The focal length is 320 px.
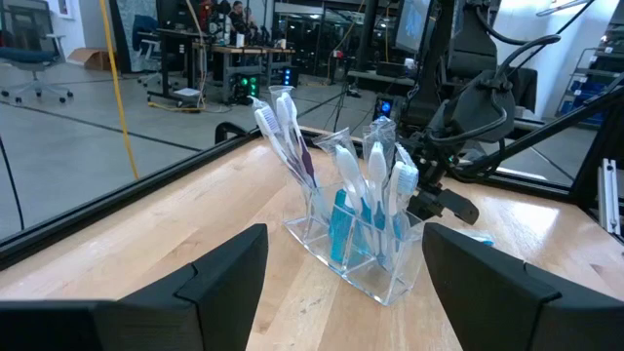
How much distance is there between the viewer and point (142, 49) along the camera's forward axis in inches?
163.07

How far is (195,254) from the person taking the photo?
353 mm

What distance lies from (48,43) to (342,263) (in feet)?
15.20

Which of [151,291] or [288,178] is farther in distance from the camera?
[288,178]

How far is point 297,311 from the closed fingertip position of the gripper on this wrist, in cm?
22.2

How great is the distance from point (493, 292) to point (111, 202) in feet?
1.49

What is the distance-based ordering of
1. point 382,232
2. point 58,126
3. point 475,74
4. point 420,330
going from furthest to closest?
point 58,126
point 475,74
point 382,232
point 420,330

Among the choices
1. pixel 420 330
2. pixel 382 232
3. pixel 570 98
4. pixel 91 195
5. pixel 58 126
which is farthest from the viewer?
pixel 570 98

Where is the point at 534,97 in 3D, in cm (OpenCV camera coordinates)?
(158.5, -58.2, 225.0)

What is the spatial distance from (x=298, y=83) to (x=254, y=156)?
371.5cm

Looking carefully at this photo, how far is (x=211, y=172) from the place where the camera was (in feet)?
1.80

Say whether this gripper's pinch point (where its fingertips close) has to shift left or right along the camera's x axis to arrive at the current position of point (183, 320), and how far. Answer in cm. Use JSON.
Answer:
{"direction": "left", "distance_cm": 3.3}

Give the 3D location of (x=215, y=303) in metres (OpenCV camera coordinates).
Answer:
(-0.021, 0.026, 0.066)

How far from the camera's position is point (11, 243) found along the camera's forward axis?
0.32m

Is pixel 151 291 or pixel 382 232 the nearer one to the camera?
pixel 151 291

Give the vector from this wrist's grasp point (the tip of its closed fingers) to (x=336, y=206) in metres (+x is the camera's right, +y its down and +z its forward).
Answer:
(0.014, 0.011, 0.238)

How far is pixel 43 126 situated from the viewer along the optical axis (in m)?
2.62

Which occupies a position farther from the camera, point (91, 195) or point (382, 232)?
point (91, 195)

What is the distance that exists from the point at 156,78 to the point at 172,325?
4.81 metres

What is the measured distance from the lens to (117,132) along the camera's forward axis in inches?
105.97

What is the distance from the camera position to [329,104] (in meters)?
3.41

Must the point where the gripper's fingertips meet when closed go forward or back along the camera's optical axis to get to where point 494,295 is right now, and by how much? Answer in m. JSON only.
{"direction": "back", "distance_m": 0.041}

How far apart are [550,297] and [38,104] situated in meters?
4.21

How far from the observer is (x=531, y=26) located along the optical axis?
3622 mm

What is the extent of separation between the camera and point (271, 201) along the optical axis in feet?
1.59

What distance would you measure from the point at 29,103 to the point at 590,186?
4.24m

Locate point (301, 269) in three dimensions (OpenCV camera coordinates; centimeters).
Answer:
(-1.5, 10.2, 35.5)
